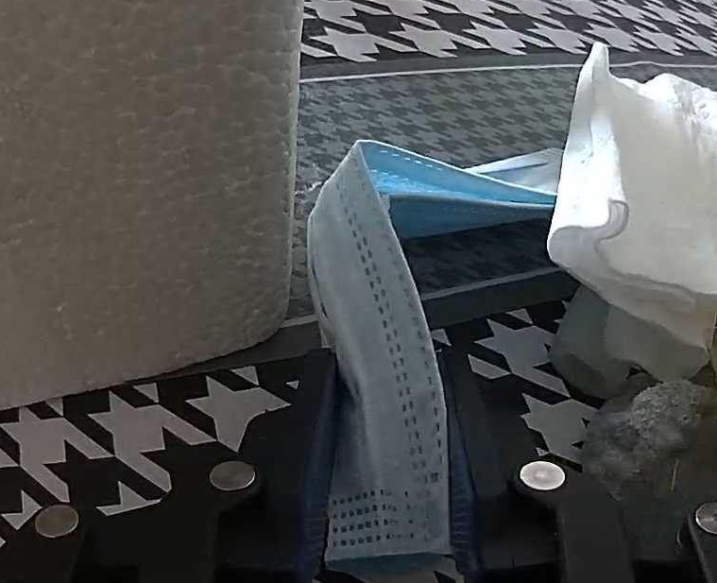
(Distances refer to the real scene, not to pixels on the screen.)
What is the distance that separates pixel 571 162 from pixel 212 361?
0.09 meters

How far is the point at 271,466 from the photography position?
0.275 ft

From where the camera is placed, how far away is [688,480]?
0.299 ft

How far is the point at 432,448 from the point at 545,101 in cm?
16.0

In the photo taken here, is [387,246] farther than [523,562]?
Yes

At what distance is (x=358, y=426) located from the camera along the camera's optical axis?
3.91 inches

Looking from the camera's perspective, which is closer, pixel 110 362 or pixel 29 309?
pixel 29 309

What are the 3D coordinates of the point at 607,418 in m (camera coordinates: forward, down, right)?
(0.099, 0.024, 0.045)

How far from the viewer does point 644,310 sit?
3.61 inches

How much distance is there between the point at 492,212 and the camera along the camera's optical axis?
0.12 metres

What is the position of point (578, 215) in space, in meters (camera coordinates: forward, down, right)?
(0.092, -0.012, 0.037)

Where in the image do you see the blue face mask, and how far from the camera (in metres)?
(381, 304), 0.091 metres

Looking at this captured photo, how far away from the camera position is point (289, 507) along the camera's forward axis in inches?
3.00

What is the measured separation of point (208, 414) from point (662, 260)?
9.6cm

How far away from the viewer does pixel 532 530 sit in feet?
0.23

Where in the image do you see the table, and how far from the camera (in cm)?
(570, 1), 27.0 cm

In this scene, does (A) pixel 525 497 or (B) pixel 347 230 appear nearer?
(A) pixel 525 497

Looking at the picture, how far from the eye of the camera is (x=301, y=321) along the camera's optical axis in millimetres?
138

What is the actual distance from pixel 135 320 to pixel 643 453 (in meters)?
0.10
